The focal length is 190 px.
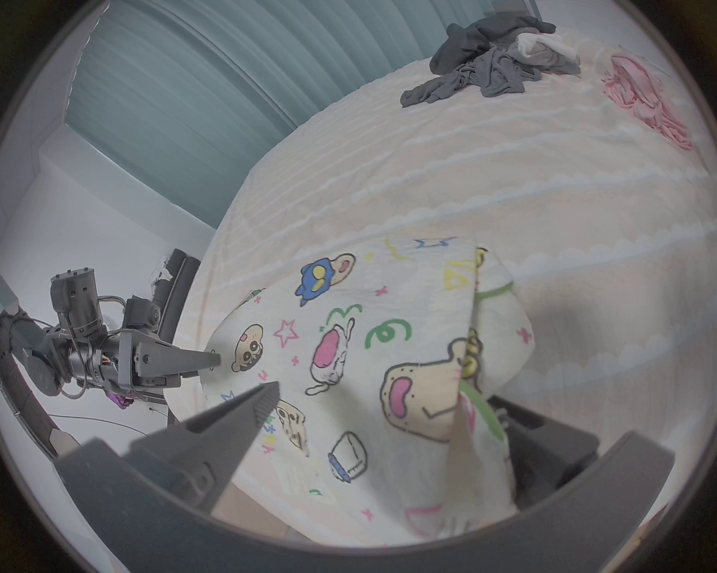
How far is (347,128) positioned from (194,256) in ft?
7.477

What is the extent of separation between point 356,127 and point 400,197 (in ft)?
1.206

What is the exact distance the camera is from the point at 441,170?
191 millimetres

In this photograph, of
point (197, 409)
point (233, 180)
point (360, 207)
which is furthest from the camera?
point (233, 180)

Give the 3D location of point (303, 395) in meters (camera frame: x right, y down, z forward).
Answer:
(-0.036, 0.072, 0.115)

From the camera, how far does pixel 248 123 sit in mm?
1048

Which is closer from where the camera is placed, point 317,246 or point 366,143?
point 317,246

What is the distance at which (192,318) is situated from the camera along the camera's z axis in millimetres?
494

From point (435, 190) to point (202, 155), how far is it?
2.102 meters

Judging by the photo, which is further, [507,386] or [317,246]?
[317,246]

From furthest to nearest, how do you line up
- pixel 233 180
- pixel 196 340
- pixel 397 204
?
pixel 233 180 → pixel 196 340 → pixel 397 204

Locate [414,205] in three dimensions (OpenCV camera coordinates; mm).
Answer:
(60, -86, 192)

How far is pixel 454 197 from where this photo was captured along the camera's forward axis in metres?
0.169

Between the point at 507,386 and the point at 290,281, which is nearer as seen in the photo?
the point at 507,386

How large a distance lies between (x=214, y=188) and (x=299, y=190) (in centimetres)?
196.9

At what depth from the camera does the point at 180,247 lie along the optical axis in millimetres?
1649

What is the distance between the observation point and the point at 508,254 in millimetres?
123

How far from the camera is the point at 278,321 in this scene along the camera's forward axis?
0.154 meters

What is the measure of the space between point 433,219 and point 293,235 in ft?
0.735

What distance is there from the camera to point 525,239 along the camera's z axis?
11.8 cm

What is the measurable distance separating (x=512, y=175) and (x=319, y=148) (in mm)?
513

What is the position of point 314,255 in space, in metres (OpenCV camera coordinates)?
(-0.056, -0.041, 0.248)

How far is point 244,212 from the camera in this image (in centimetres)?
60.2
